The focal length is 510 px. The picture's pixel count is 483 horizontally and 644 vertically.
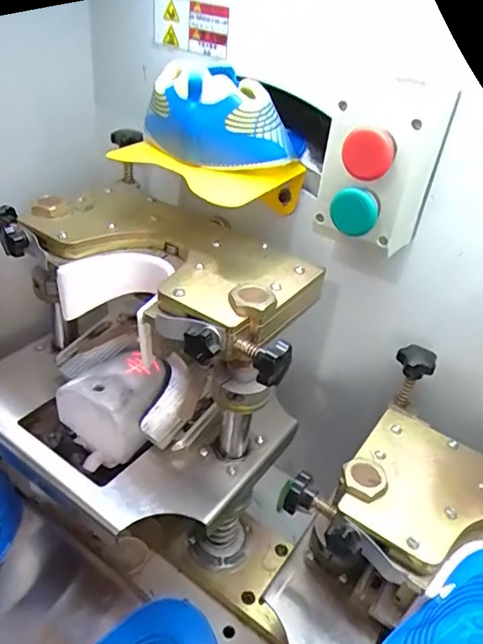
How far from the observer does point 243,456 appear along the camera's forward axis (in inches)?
19.71

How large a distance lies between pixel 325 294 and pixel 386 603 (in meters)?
0.289

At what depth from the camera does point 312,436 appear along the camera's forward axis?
614 millimetres

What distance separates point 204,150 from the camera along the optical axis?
0.432 meters

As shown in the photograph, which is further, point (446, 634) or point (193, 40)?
point (193, 40)

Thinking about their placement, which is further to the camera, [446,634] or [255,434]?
[255,434]

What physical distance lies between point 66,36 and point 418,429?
0.472 m

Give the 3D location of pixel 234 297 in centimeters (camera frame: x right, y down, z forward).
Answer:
(-0.5, -1.9, 39.5)

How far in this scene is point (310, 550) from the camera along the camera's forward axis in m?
0.469

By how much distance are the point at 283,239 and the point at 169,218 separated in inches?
4.80

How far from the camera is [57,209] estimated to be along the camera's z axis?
0.488 m

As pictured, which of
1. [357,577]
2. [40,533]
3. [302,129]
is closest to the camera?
[357,577]

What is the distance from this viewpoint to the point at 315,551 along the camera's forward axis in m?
0.464

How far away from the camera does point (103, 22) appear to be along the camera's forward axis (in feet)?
1.804

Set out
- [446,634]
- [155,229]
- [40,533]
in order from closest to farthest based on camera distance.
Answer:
[446,634] → [155,229] → [40,533]

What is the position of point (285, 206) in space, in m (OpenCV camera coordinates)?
(0.044, -0.117, 0.517)

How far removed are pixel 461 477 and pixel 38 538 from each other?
0.605 metres

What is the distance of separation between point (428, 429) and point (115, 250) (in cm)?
34.3

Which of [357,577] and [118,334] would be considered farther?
[118,334]

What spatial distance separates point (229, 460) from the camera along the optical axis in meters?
0.495

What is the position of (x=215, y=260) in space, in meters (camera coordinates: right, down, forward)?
(-0.025, -0.059, 0.488)

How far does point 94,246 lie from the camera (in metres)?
0.475

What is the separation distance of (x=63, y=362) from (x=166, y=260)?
17.0 centimetres
